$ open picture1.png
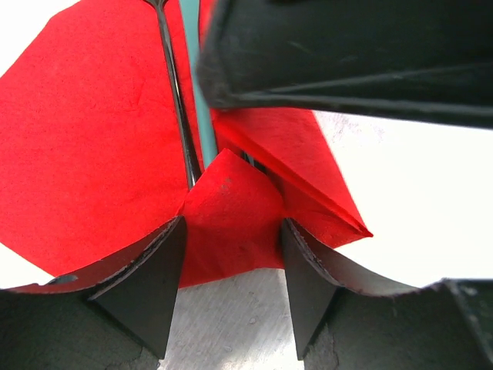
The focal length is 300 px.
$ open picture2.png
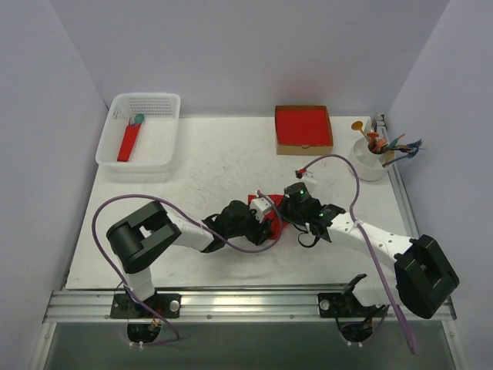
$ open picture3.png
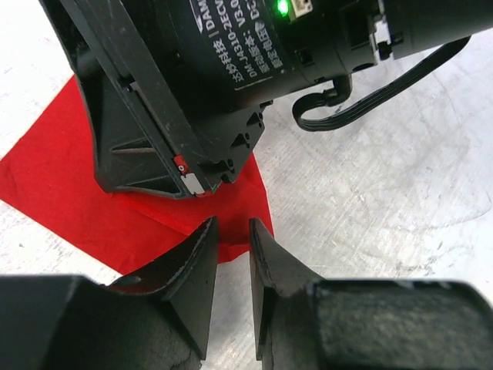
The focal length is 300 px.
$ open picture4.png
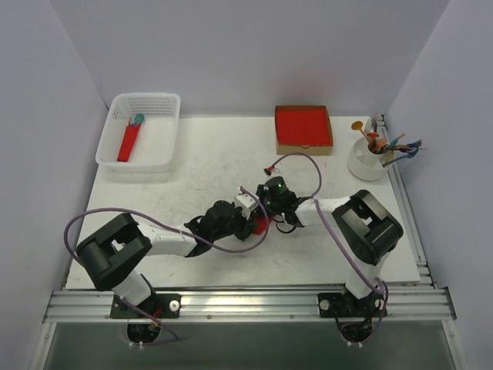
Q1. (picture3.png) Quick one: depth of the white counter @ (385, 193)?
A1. The estimated depth of the white counter @ (385, 193) from the camera is 22.0 centimetres.

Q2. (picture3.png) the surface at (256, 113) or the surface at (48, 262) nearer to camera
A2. Of the surface at (48, 262) and the surface at (256, 113), the one nearer the lens is the surface at (256, 113).

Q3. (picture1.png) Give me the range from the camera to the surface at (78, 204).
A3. The surface at (78, 204) appears at a camera distance of 14.6 centimetres.

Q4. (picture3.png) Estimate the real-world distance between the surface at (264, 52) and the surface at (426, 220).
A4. The surface at (264, 52) and the surface at (426, 220) are 19.7 centimetres apart.

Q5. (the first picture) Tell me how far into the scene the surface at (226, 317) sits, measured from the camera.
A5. The picture puts the surface at (226, 317) at a depth of 15.0 centimetres.

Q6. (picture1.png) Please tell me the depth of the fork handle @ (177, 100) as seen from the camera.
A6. Measured from the camera, the fork handle @ (177, 100) is 15.9 centimetres away.

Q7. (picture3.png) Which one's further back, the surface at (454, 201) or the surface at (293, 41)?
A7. Given the surface at (454, 201) and the surface at (293, 41), the farther one from the lens is the surface at (454, 201).

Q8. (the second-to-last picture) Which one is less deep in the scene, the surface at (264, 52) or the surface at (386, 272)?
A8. Out of the surface at (264, 52) and the surface at (386, 272), closest to the camera is the surface at (264, 52).

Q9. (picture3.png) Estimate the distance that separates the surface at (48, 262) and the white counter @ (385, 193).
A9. Taking depth into account, the surface at (48, 262) and the white counter @ (385, 193) are 22.4 centimetres apart.

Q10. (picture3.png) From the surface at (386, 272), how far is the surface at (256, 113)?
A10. The direct distance between the surface at (386, 272) and the surface at (256, 113) works out to 14.7 centimetres.

